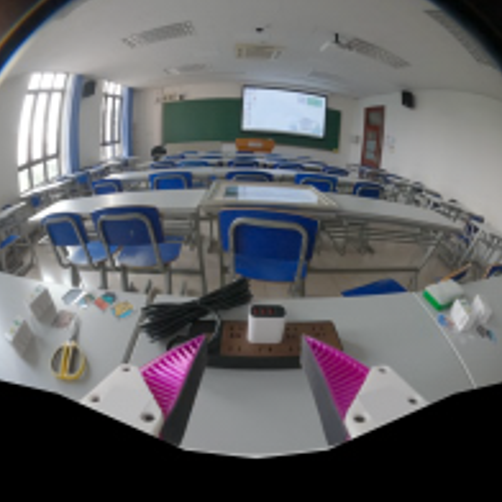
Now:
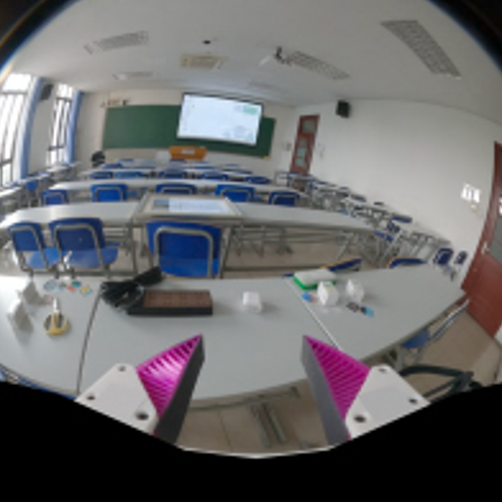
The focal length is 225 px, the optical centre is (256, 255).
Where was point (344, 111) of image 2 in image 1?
[409, 101]
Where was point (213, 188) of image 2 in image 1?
[292, 177]
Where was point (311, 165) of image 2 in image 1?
[381, 159]
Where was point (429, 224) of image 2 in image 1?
[498, 225]
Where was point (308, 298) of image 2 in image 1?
[444, 322]
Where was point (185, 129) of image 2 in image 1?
[249, 122]
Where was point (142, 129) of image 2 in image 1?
[203, 123]
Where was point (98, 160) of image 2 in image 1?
[159, 153]
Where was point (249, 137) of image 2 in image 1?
[316, 129]
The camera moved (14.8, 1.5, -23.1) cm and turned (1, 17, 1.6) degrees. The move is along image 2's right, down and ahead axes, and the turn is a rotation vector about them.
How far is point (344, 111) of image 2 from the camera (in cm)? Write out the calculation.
Match in image 1: (409, 101)
Lens distortion: too large to triangulate
Depth ≈ 427.1 cm
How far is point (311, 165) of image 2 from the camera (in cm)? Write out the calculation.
Match in image 1: (381, 159)
Lens distortion: too large to triangulate
Depth ≈ 595.9 cm
